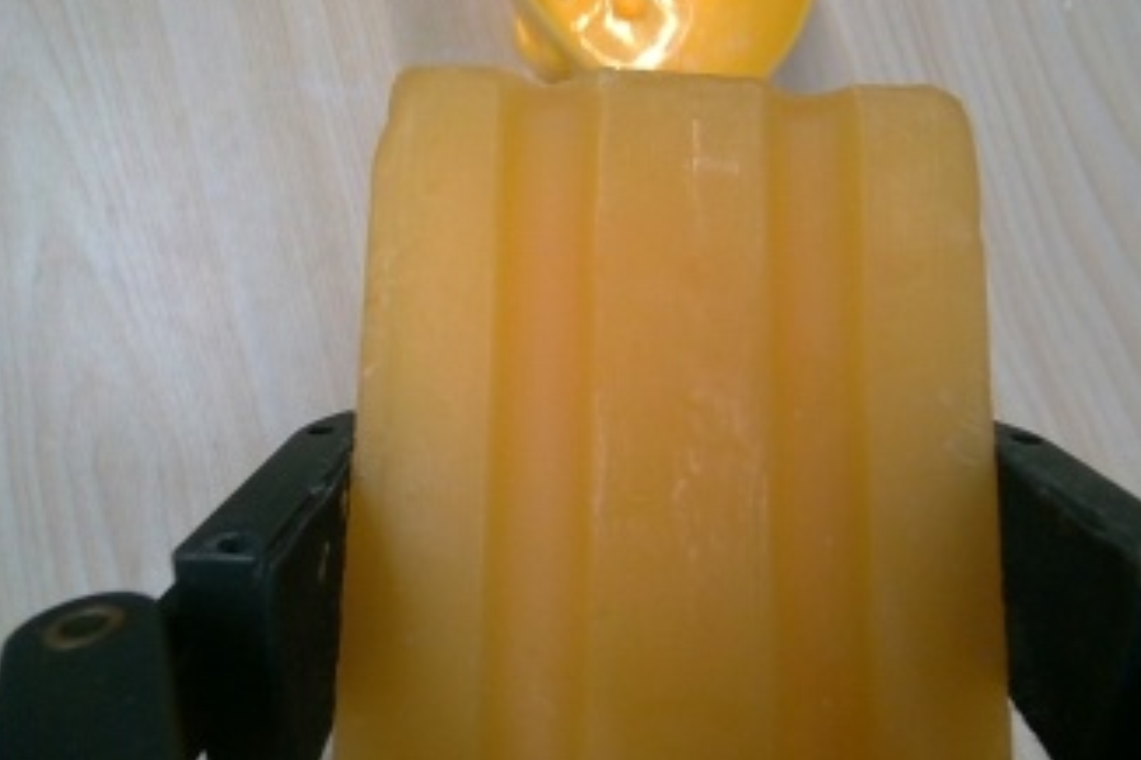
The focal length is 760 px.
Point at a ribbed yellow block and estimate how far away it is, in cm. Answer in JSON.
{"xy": [673, 600], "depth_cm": 7.5}
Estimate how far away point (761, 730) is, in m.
0.074
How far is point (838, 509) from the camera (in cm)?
7.8
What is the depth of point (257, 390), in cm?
19.0
